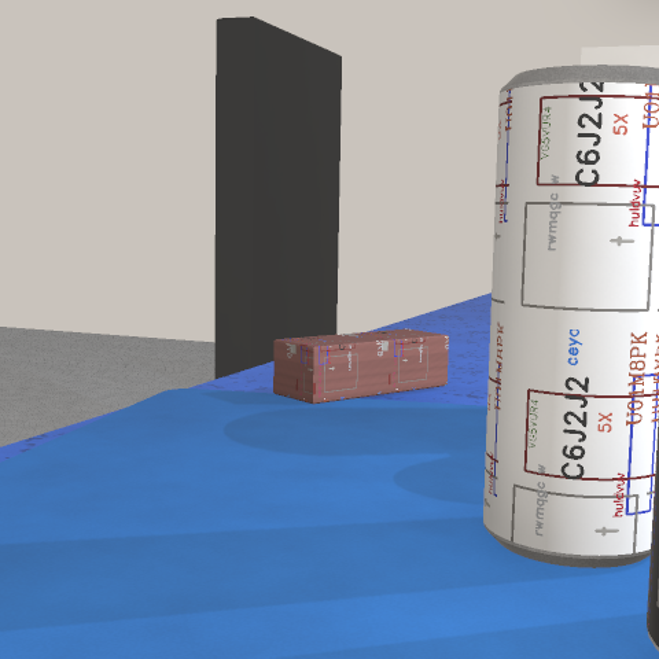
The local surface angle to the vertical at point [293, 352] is 1°.
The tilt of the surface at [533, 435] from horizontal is 90°.
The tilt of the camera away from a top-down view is 83°.
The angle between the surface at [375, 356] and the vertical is 0°.
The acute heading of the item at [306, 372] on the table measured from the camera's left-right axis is 38°.
